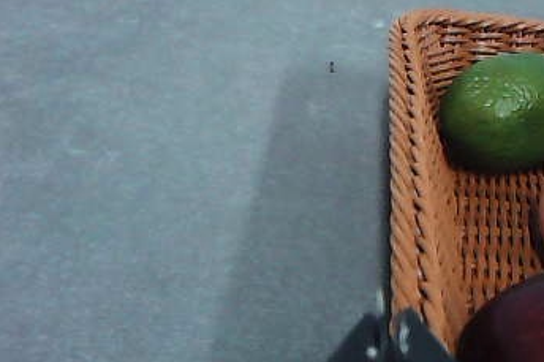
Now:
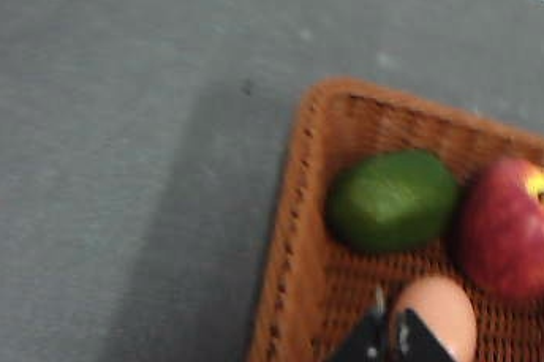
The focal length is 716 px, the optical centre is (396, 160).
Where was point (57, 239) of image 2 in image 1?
[165, 198]
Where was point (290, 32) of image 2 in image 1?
[362, 23]
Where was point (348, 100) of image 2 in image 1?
[438, 26]
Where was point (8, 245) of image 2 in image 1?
[115, 207]
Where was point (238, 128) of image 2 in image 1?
[329, 97]
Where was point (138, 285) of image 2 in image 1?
[255, 228]
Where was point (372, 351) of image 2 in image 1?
on the gripper
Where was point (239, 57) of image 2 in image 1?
[317, 46]
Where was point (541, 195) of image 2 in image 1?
out of view
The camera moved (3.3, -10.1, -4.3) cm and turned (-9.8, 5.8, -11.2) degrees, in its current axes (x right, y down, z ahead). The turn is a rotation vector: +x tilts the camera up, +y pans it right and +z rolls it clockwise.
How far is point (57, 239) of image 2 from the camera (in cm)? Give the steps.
Same point in image 1: (165, 198)
Lens distortion: small
Without the rotation = (165, 198) rotated by (9.8, -5.8, 11.2) degrees = (88, 19)
Disparity in y = 19 - 239 = -220 px
Pixels from centre = 19 - 160 = -141 px
Depth = (focal length · move down - pixels from centre · move ahead) / disparity = (716 · (-10.1) - (-141) · (-4.3)) / (-220) = (-7231.6 - 606.3) / (-220) = -7837.9 / (-220) = 35.6 cm
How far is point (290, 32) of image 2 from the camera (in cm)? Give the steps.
Same point in image 1: (362, 23)
Lens distortion: small
Without the rotation = (362, 23) rotated by (9.8, -5.8, 11.2) degrees = (327, -122)
Disparity in y = -122 - 32 = -154 px
Pixels from centre = -122 - 160 = -282 px
Depth = (focal length · move down - pixels from centre · move ahead) / disparity = (716 · (-10.1) - (-282) · (-4.3)) / (-154) = (-7231.6 - 1212.6) / (-154) = -8444.2 / (-154) = 54.8 cm
